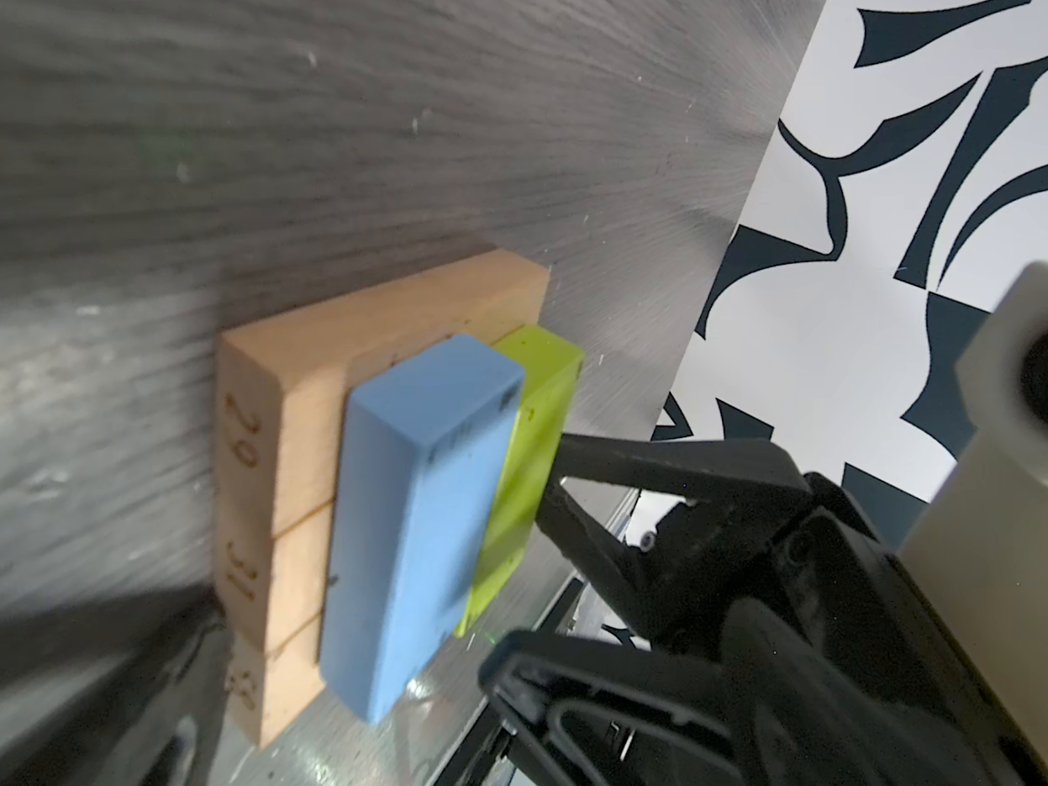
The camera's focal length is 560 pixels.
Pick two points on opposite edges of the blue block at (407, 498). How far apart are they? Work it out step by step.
Actual span: about 6.5 cm
Edges: (353, 710), (449, 339)
Span in the image = sqrt((449 - 353)^2 + (710 - 339)^2) = 383 px
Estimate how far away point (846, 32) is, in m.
0.481
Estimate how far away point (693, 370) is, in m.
0.604
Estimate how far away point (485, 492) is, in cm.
10.2
